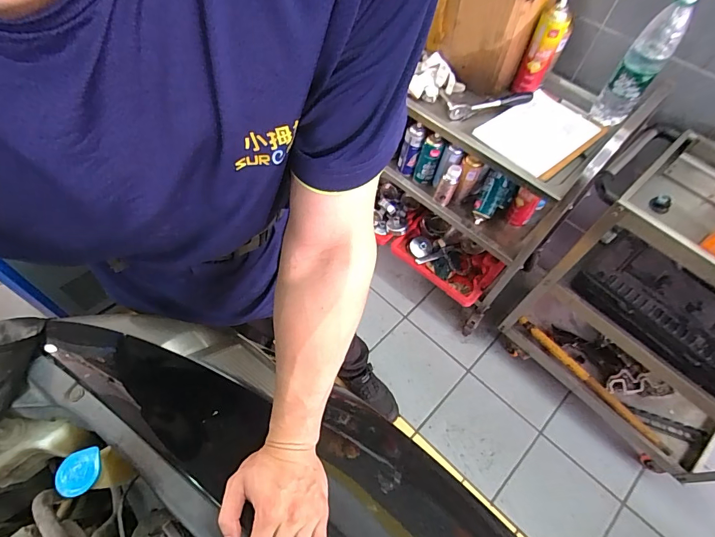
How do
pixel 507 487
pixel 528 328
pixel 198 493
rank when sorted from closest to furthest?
pixel 198 493
pixel 507 487
pixel 528 328

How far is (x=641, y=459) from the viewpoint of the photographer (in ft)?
4.586

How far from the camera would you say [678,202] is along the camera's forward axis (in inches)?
43.33

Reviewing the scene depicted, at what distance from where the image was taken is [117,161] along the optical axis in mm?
257

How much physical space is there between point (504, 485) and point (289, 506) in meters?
1.168

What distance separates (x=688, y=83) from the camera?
115.3cm

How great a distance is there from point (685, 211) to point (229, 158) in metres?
1.181

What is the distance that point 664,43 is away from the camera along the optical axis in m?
1.027

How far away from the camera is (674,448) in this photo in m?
1.364

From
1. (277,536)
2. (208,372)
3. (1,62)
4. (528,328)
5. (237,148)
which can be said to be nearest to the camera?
(1,62)

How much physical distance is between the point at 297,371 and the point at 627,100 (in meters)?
1.190

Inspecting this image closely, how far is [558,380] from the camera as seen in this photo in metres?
1.520

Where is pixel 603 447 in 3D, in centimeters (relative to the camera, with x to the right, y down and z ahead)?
(83.0, 61.3, 143.1)

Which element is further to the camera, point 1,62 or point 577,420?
point 577,420

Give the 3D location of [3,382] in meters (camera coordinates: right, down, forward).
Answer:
(-0.532, 0.171, 0.574)

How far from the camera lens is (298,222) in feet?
1.143

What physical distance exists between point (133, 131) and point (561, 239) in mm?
1608

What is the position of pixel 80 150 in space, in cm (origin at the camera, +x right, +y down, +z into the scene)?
(-16.4, -6.9, 23.4)

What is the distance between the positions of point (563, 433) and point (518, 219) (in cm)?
77.7

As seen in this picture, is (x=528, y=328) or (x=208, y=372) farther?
(x=528, y=328)

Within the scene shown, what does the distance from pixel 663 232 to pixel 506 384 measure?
80.3cm

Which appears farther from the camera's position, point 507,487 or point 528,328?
point 528,328

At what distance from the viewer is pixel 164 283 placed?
0.527 metres
